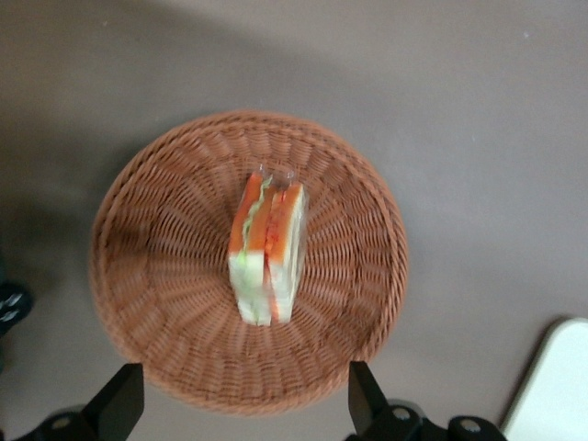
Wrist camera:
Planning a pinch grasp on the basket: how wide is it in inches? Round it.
Around 11 inches across.
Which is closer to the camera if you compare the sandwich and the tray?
the sandwich
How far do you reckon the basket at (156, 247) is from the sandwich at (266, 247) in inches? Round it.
It comes to 6 inches.
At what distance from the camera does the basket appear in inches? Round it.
Roughly 14 inches from the viewpoint.
